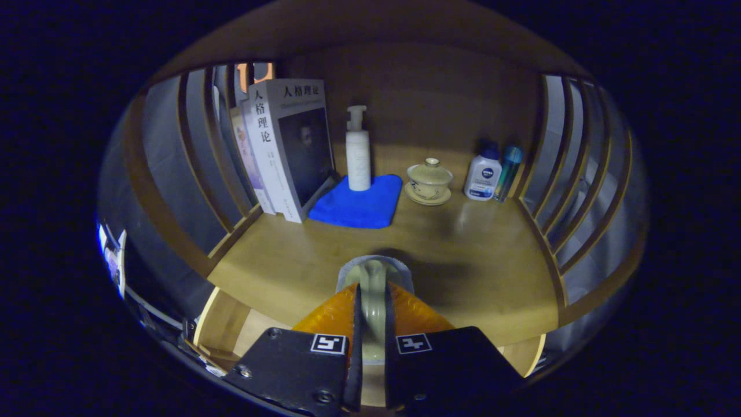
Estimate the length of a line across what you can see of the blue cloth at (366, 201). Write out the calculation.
Physical size ≈ 13.7 cm
Edge pixels: (317, 201), (397, 201)
Size in the image = 397 - 317 = 80 px
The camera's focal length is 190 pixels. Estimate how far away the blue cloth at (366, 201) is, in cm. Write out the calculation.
Depth = focal length * physical size / size in the image = 190 * 13.7 / 80 = 32.5 cm
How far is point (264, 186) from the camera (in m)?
0.273
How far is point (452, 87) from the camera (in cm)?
23.2
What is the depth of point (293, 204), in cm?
28.0
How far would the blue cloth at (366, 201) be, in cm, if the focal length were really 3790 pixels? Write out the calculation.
Depth = focal length * physical size / size in the image = 3790 * 13.7 / 80 = 649.0 cm
